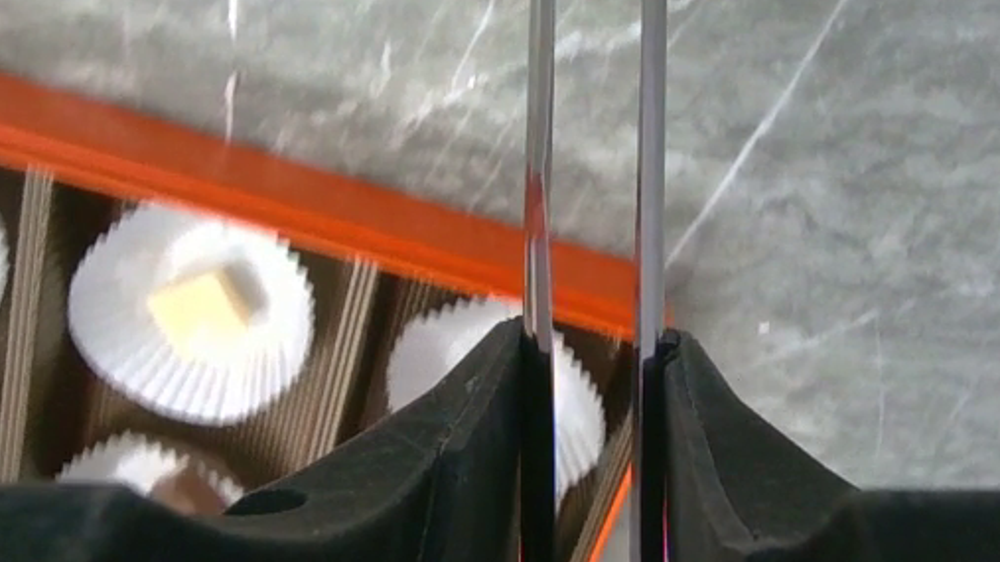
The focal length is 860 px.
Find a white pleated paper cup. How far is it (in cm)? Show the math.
Pixel: (208, 385)
Edge pixels: (72, 287), (309, 347)
Size in pixels = √((309 - 72)² + (347 - 287)²) = 244 px
Real size ≈ 8.3 cm
Depth = focal length · real size / size in pixels = 860 · 8.3 / 244 = 29.3 cm
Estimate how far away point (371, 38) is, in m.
0.300
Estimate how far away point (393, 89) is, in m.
0.307
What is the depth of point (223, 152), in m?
0.296
